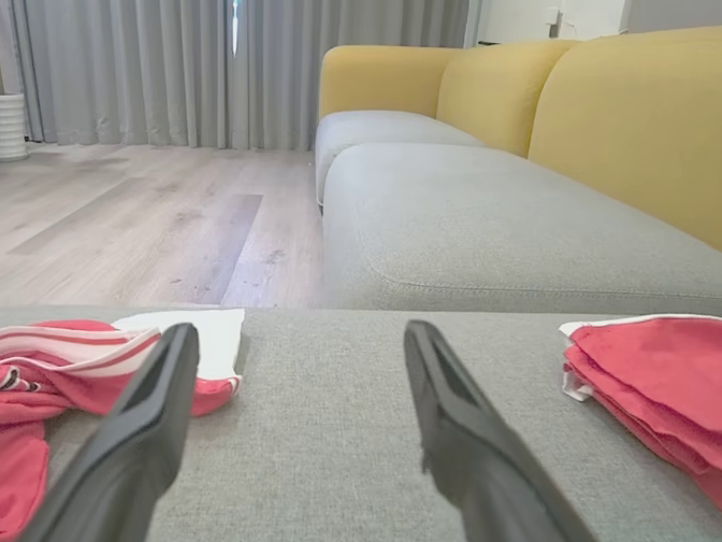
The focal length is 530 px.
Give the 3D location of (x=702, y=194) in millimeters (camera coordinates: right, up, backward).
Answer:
(565, 127, -937)

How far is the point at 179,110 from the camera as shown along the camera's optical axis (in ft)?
11.597

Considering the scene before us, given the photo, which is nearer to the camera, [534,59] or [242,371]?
[242,371]

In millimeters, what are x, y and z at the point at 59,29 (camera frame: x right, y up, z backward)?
(-1963, 1588, -3263)

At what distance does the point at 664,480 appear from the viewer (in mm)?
271

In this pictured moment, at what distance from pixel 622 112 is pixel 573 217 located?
0.505 m

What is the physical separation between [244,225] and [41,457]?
175.6 cm

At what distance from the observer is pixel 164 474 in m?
0.078

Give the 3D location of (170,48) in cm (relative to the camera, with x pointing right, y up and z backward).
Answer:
(-125.4, 146.7, -339.2)

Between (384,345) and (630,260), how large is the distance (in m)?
0.463

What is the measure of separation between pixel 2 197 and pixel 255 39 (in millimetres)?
1982

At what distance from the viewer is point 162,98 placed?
3498mm

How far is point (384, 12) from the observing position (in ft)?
11.372

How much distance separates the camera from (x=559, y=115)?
4.900 feet

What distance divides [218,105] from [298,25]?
0.735 metres

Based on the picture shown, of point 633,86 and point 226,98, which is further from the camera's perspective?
point 226,98

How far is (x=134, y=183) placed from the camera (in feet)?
8.108

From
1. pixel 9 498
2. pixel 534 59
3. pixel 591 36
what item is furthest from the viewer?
pixel 591 36

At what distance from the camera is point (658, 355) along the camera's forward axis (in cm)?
33.1

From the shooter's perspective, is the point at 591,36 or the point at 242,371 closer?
the point at 242,371

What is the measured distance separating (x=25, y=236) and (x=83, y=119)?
216.7 cm

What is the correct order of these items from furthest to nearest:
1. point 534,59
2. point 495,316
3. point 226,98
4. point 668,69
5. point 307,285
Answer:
point 226,98 → point 534,59 → point 307,285 → point 668,69 → point 495,316

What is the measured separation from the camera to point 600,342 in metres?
0.345
